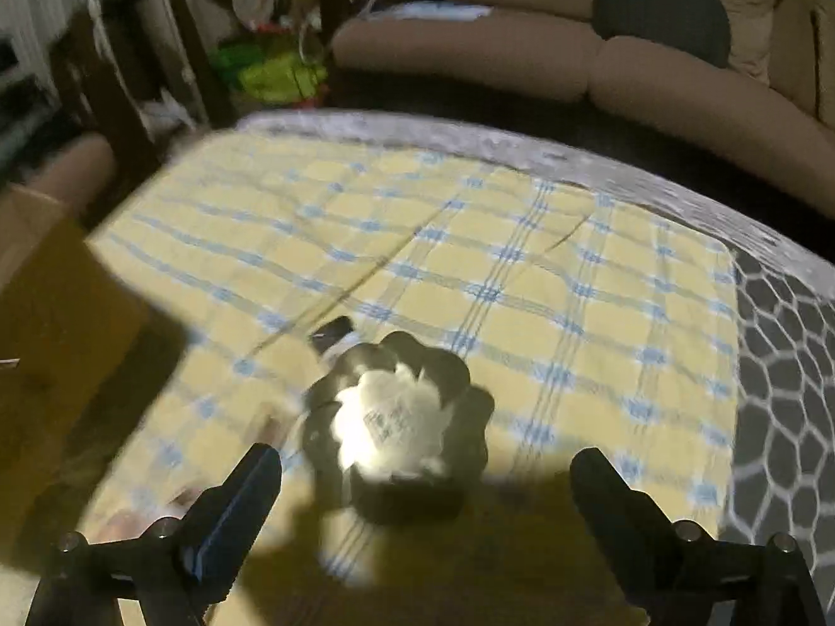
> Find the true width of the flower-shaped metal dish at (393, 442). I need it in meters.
It's about 0.078 m across.
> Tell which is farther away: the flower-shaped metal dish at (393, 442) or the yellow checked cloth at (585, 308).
I think the yellow checked cloth.
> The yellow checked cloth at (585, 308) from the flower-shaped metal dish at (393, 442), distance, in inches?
4.6 in or so.
